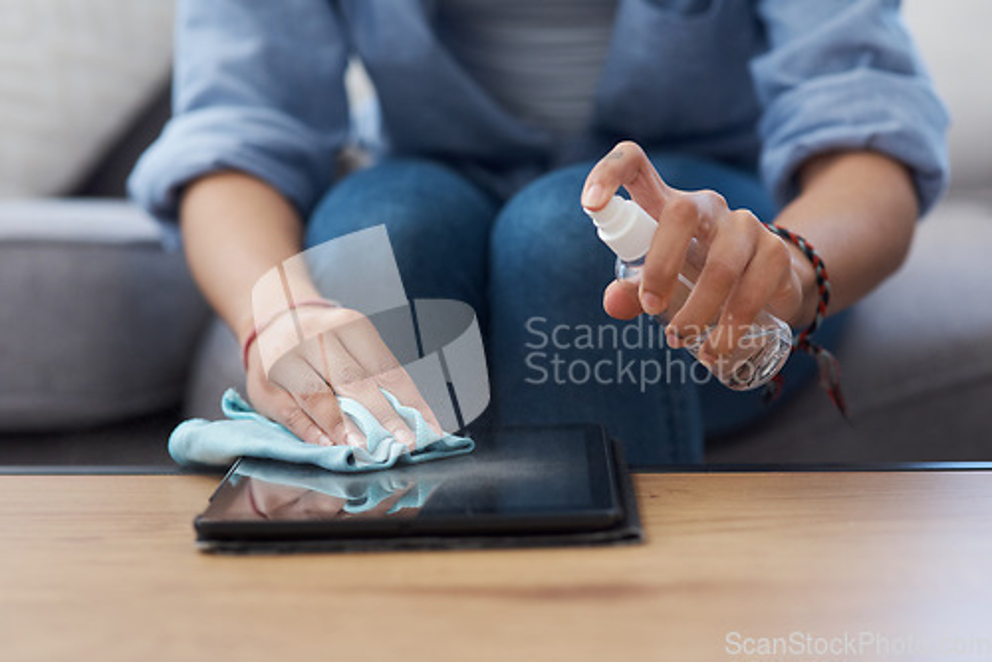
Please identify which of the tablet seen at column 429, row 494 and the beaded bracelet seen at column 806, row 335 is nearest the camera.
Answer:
tablet
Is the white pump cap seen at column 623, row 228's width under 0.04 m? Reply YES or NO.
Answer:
YES.
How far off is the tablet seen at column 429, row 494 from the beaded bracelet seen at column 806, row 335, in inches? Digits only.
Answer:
11.5
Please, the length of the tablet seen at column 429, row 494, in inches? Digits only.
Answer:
8.9
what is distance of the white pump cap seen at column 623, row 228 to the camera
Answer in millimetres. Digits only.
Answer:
730
